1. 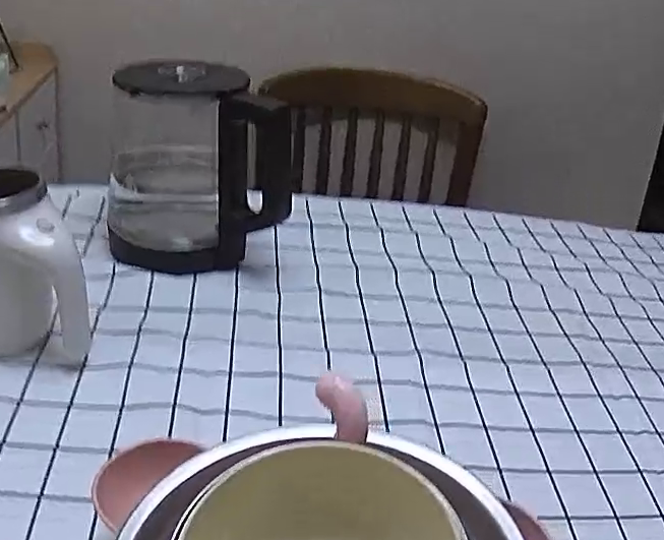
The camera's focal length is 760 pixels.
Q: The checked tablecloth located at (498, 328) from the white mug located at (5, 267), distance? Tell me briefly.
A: Estimated: 43 centimeters.
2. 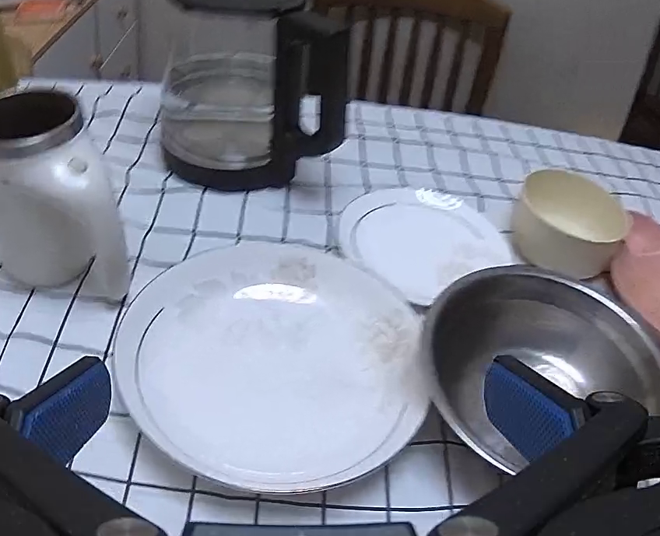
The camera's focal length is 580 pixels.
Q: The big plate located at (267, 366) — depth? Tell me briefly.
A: Depth: 39 centimeters.
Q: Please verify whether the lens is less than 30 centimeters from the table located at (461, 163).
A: No
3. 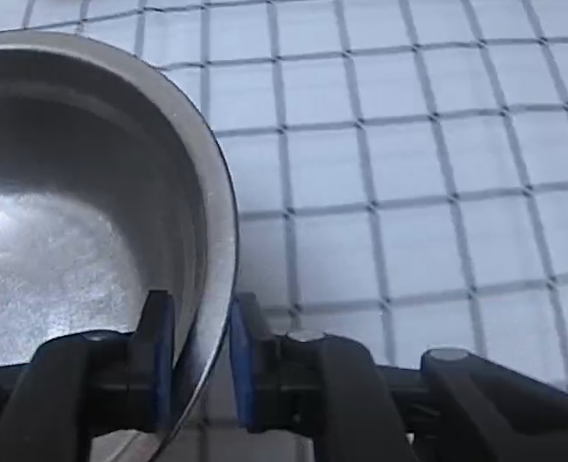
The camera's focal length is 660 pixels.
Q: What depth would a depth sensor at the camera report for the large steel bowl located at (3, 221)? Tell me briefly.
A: Looks like 21 centimeters.
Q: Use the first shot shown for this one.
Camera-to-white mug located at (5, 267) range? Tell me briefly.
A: Roughly 51 centimeters.
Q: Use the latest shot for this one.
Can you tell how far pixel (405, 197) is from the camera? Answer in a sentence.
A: I'd estimate 30 centimeters.
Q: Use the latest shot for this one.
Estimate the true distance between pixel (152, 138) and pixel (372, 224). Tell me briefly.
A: About 14 centimeters.
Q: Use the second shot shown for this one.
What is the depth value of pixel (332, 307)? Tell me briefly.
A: 44 centimeters, roughly.
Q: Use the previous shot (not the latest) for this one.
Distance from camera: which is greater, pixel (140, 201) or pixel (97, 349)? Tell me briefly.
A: Looks like pixel (140, 201).
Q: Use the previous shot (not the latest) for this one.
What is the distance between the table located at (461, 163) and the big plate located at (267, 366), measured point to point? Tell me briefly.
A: Roughly 35 centimeters in a straight line.
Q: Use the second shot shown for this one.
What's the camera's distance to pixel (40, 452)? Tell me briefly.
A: 8 centimeters.
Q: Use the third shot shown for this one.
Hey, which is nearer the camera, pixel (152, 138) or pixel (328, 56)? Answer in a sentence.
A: The nearer one is pixel (152, 138).
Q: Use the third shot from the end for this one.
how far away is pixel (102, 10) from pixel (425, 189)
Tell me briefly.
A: Approximately 74 centimeters.
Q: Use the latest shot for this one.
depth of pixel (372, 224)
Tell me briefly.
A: Looks like 30 centimeters.
